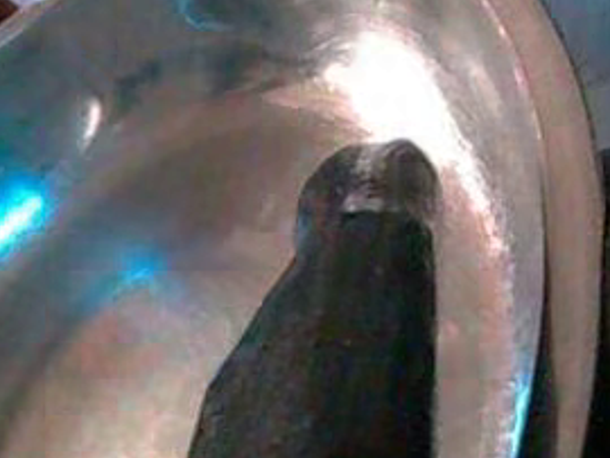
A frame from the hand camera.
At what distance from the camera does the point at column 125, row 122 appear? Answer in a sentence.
The depth of the point at column 125, row 122 is 18.2 centimeters.
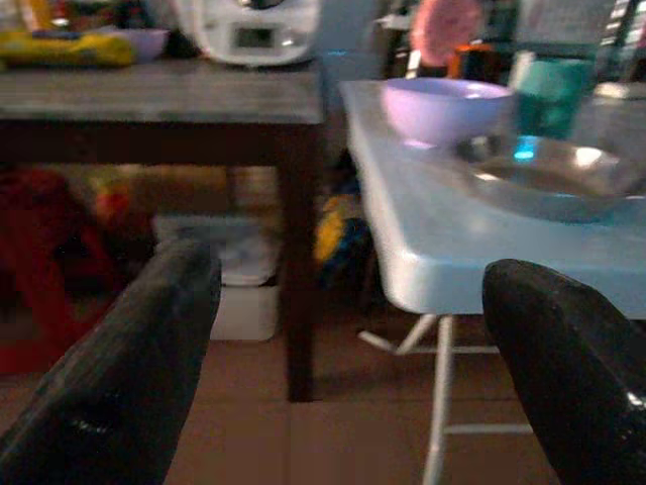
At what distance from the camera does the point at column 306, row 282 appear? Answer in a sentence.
The depth of the point at column 306, row 282 is 81.9 centimeters.
